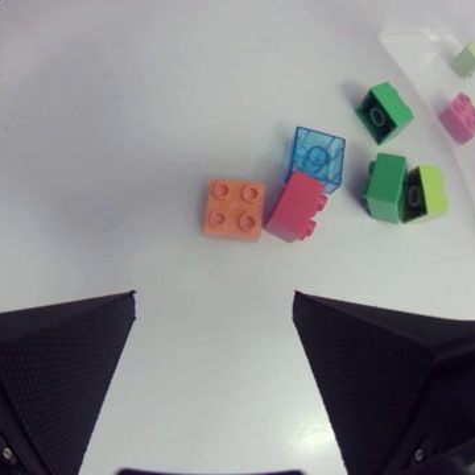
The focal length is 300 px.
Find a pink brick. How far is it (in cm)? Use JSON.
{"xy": [301, 202], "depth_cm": 15.3}
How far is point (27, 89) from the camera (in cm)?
21.6
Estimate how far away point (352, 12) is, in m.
0.22
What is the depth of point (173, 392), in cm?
16.5
